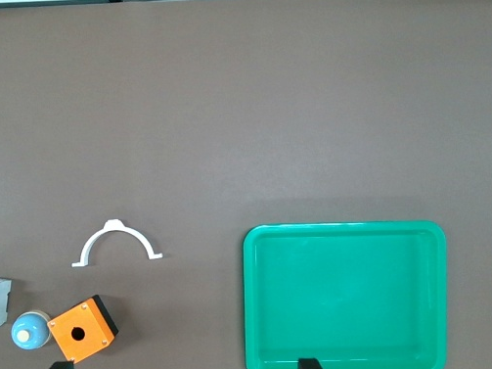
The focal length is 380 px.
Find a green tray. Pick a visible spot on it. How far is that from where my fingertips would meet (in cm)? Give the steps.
Where the fingertips would meet: pixel (186, 366), depth ≈ 16.4 cm
Green tray: pixel (347, 295), depth ≈ 64.5 cm
Ahead = object depth − fingertip depth = 64.5 − 16.4 = 48.1 cm
Right of the fingertips ≈ 24.3 cm
Down from the fingertips ≈ 5.4 cm
Distance = √(ahead² + right² + down²) = √(48.1² + 24.3² + 5.4²) = 54.2 cm
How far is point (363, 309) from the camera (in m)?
0.65
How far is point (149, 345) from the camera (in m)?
0.65
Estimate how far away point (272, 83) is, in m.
0.63
